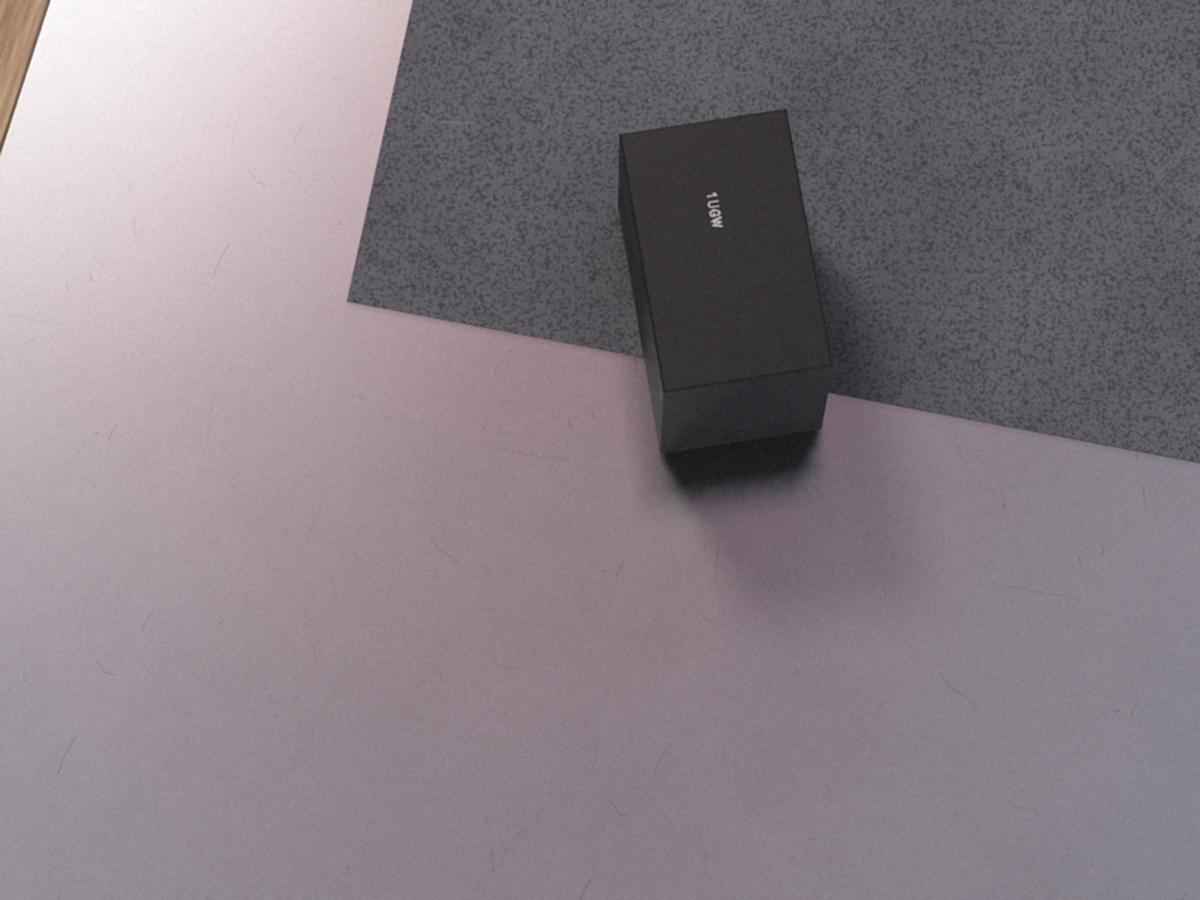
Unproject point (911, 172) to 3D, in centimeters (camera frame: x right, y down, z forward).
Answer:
(11.7, -10.4, 172.9)

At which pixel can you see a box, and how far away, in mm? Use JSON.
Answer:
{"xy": [723, 281], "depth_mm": 1627}

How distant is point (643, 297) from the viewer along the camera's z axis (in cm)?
164.8

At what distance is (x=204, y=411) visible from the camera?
1.706m

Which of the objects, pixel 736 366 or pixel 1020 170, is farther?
pixel 1020 170

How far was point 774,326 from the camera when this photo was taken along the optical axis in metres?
1.623

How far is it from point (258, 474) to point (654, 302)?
0.573 feet

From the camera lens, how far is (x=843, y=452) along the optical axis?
1.702 metres

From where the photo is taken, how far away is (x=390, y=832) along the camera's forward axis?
1667mm

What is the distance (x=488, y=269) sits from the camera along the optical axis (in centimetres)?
171.9

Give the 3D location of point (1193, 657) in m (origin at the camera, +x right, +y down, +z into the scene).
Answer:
(0.217, 0.076, 1.683)

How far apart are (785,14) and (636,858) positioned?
32.8cm

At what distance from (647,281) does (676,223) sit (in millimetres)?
24

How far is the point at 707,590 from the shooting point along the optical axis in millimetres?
1689

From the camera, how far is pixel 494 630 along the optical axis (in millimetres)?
1685

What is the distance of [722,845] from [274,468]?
216 millimetres

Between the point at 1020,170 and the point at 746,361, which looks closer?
the point at 746,361
